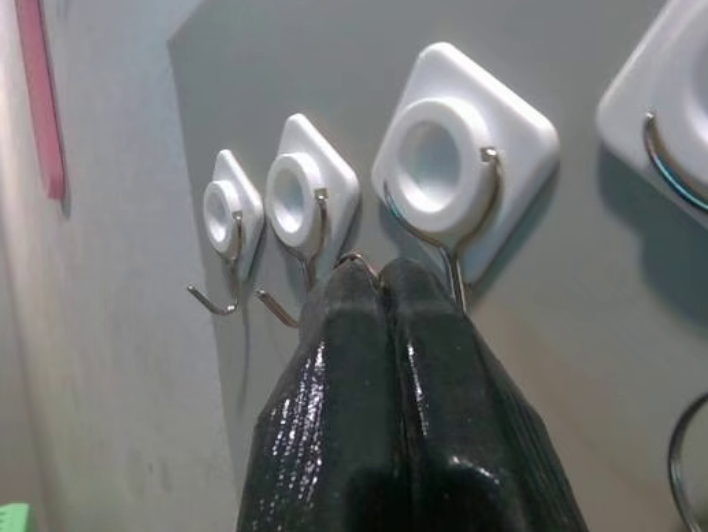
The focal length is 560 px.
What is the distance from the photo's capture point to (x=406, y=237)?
139 millimetres

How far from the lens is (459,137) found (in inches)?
4.48

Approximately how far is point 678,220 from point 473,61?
0.05m

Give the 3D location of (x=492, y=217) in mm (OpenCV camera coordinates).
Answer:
(29, -10, 115)

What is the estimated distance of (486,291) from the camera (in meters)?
0.12

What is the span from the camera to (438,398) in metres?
0.06

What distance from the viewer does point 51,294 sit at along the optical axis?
2.728 ft

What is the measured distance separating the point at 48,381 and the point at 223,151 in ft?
3.02

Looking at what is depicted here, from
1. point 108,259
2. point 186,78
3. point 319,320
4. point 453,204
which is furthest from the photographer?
point 108,259

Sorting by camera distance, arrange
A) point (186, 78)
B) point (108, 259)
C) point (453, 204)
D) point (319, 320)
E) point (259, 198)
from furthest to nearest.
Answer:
point (108, 259)
point (186, 78)
point (259, 198)
point (453, 204)
point (319, 320)

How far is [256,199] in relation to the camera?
0.671ft

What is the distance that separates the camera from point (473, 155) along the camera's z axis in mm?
112

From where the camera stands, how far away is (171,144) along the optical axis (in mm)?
298

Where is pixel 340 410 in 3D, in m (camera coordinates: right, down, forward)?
(-0.002, 0.016, 0.061)

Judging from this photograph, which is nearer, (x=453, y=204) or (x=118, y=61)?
(x=453, y=204)

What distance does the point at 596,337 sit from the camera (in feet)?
0.33

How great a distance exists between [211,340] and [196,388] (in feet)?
0.16

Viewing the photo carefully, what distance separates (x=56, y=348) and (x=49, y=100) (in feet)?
1.38

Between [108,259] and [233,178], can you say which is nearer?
[233,178]

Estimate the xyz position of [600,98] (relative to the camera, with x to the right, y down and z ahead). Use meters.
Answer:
(0.041, -0.028, 0.093)

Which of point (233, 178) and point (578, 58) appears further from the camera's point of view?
point (233, 178)

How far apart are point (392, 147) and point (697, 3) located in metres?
0.07

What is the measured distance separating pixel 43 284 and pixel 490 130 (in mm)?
930
